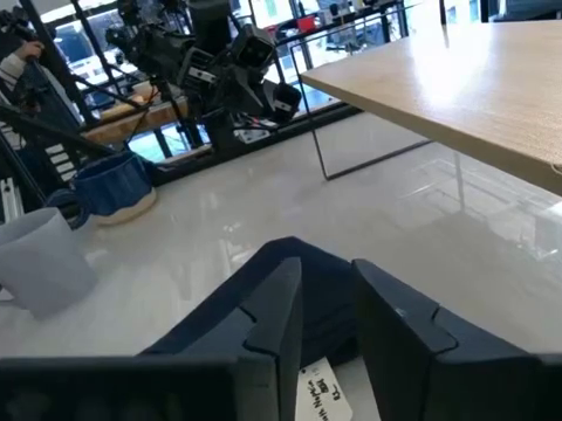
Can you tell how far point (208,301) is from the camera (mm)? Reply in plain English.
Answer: From the lens, point (208,301) is about 320 mm away.
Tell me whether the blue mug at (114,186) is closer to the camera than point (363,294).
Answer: No.
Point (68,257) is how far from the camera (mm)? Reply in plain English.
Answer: The depth at point (68,257) is 440 mm.
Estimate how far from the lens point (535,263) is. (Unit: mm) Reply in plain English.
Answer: From the lens, point (535,263) is about 291 mm away.
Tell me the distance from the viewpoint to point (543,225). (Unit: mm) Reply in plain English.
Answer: The camera sees point (543,225) at a depth of 327 mm.
